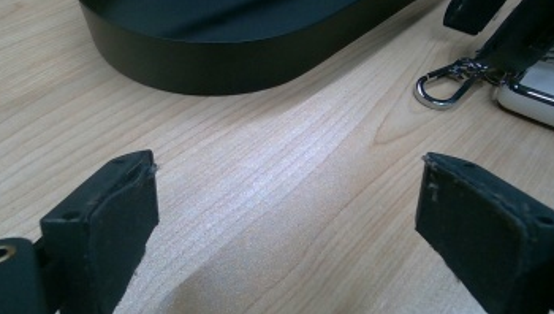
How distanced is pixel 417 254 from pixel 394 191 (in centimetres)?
2.7

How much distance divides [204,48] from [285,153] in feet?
0.189

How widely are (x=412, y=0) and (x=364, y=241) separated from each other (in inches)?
7.35

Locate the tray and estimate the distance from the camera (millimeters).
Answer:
(236, 24), 208 millimeters

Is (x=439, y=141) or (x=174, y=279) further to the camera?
(x=439, y=141)

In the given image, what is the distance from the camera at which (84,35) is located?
0.632 feet

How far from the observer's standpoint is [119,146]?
5.77 inches

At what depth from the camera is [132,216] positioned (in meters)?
0.077

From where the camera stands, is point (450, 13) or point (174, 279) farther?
point (450, 13)

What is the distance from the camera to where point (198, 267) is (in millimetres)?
119

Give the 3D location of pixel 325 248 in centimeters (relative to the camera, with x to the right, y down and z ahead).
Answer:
(1.7, 3.3, 12.7)

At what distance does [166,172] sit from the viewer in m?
0.141

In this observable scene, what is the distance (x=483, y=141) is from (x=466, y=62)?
5.1 cm

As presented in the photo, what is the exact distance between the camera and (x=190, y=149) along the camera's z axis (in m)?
0.149

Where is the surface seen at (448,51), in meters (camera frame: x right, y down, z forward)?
(0.101, -0.063, 0.208)

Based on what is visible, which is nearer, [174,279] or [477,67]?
[174,279]

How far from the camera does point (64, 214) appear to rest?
0.199ft

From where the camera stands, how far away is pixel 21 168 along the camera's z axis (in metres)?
0.135
